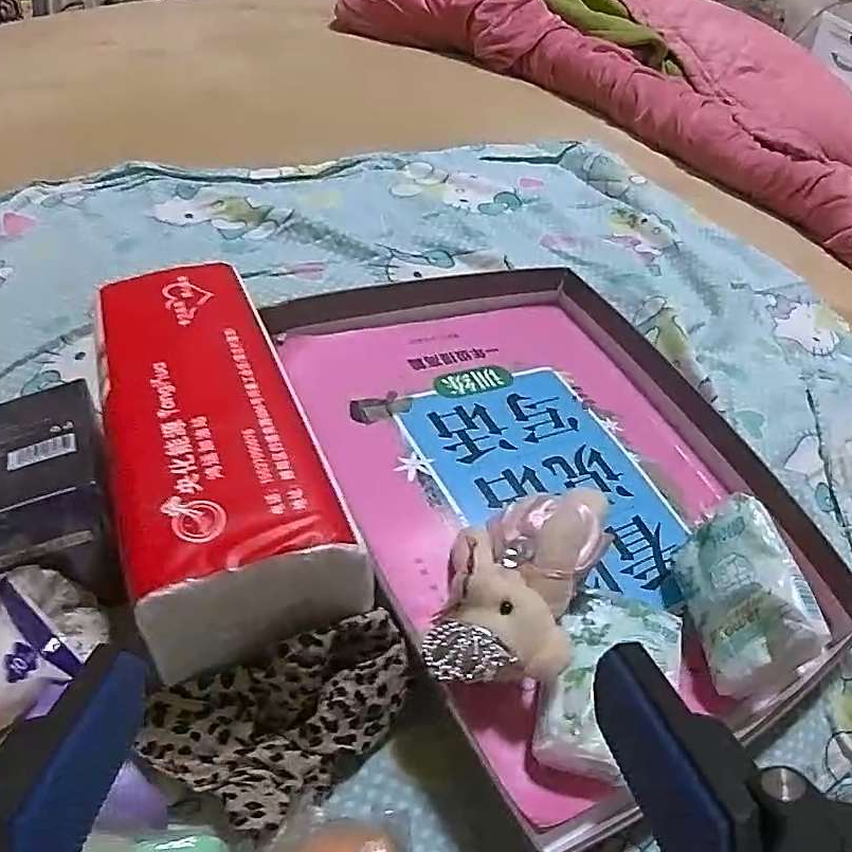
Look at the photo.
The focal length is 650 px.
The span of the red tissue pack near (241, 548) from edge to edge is 71 millimeters.
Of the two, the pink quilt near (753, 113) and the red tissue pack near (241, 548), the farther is the pink quilt.
